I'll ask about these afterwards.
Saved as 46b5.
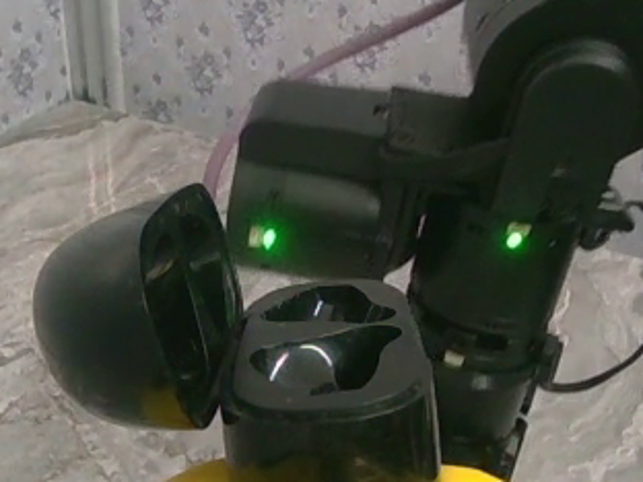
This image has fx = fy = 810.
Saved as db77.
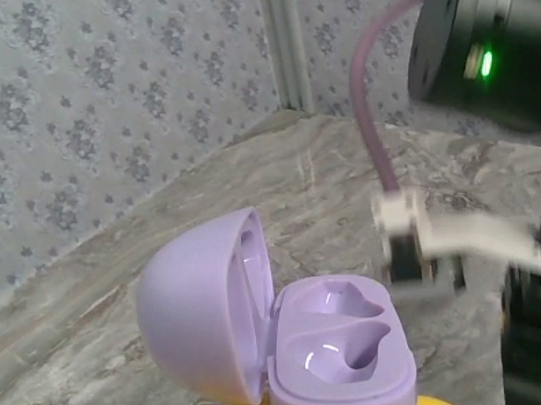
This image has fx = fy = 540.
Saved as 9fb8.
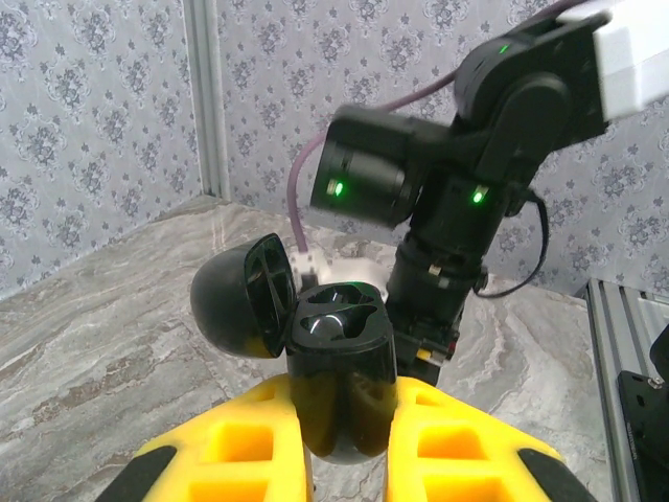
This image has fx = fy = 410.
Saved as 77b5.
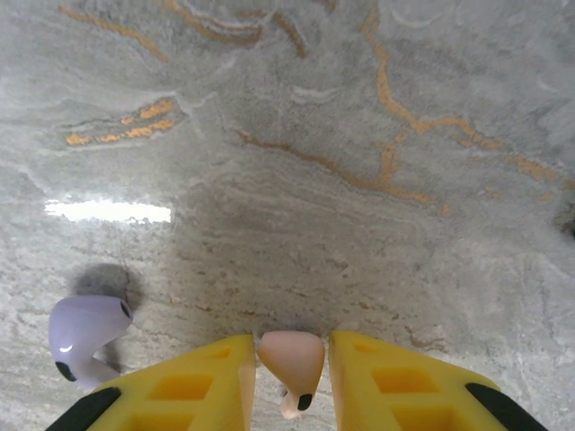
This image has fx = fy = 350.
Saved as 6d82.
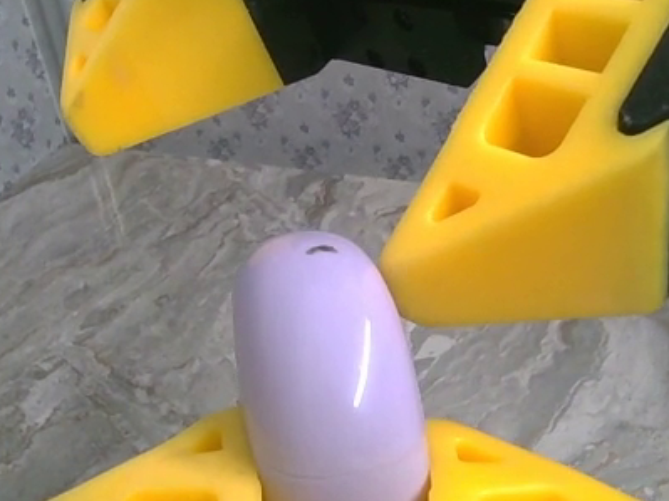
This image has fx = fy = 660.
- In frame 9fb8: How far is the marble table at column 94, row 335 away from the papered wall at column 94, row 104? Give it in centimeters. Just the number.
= 33.9
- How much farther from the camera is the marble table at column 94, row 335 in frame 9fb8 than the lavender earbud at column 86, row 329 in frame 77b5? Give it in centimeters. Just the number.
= 40.3
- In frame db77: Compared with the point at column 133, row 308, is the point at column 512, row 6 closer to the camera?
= Yes.
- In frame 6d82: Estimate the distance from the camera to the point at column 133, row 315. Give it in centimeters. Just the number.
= 55.8
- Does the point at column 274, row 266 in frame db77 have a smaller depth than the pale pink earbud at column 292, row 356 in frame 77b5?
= No.
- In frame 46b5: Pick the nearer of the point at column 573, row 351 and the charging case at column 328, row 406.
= charging case at column 328, row 406
